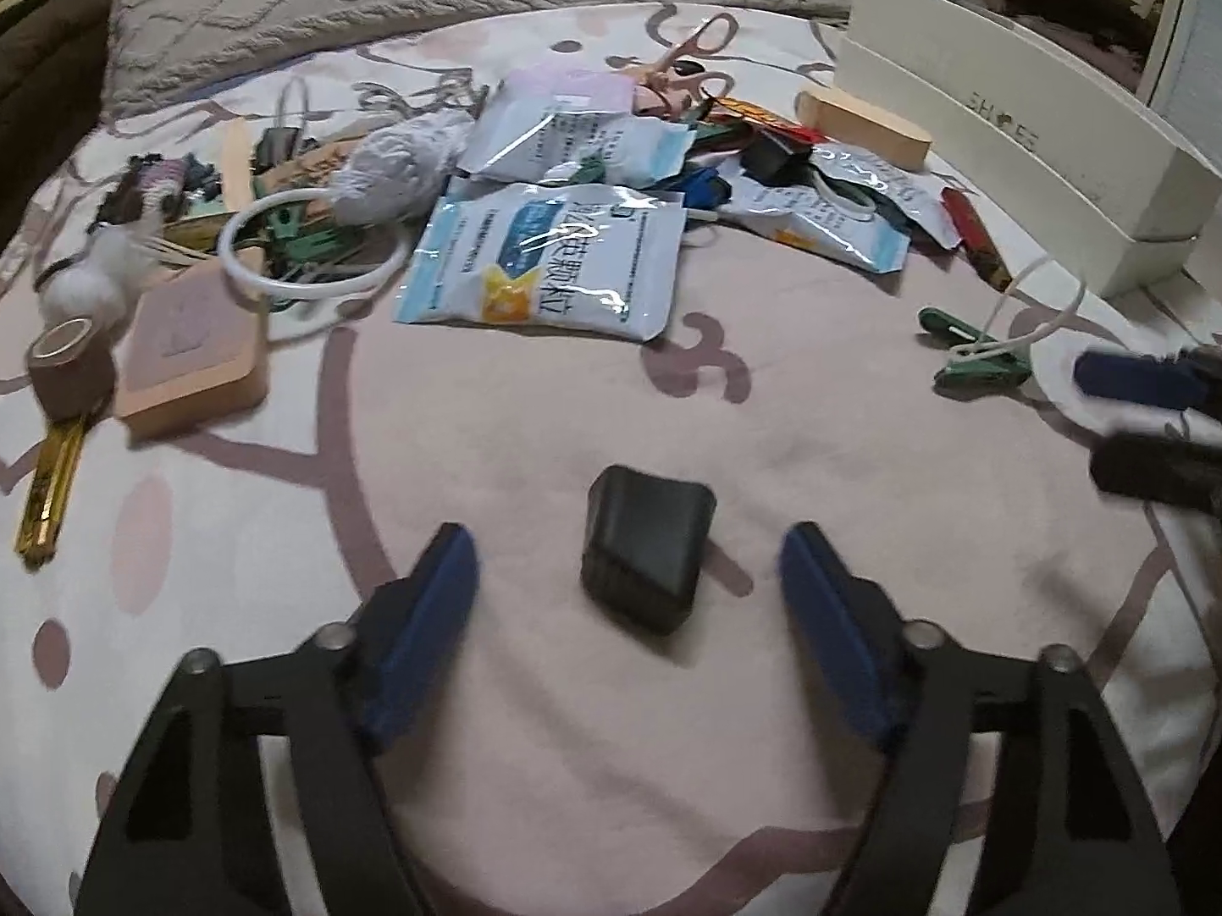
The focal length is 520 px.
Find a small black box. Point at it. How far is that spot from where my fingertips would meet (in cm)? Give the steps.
Where the fingertips would meet: pixel (623, 533), depth: about 13.1 cm
Small black box: pixel (647, 548), depth: about 10.0 cm
Ahead = object depth - fingertip depth = 10.0 - 13.1 = -3.1 cm
Right of the fingertips: about 0.5 cm
Down from the fingertips: about -0.5 cm
Total distance = sqrt(ahead^2 + right^2 + down^2) = sqrt((-3.1)^2 + 0.5^2 + (-0.5)^2) = 3.2 cm
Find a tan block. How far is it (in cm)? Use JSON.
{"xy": [865, 124], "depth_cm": 26.5}
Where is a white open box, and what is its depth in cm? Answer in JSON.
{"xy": [1031, 139], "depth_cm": 22.7}
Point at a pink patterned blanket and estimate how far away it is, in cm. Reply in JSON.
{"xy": [545, 426], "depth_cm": 14.3}
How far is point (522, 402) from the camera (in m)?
0.149
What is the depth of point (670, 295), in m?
0.166
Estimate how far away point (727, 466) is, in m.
0.136
